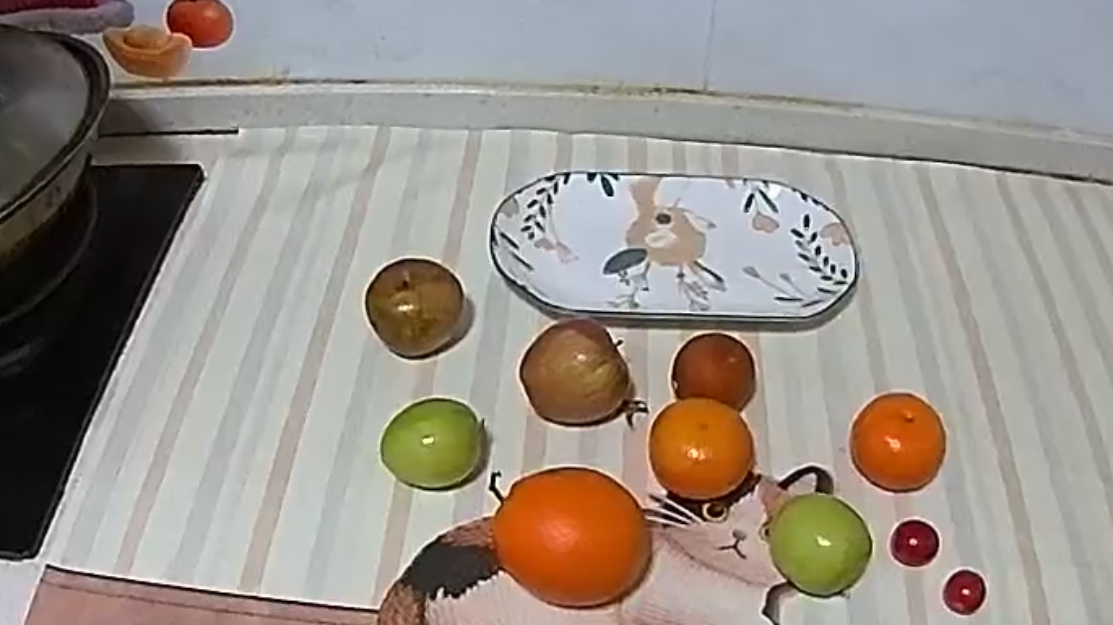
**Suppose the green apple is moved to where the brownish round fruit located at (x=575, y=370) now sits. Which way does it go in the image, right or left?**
Left

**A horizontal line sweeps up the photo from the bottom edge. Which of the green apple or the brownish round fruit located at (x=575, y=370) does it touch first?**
The green apple

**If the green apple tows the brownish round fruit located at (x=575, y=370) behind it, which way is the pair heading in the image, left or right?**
Right

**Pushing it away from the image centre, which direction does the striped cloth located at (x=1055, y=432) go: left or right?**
Right

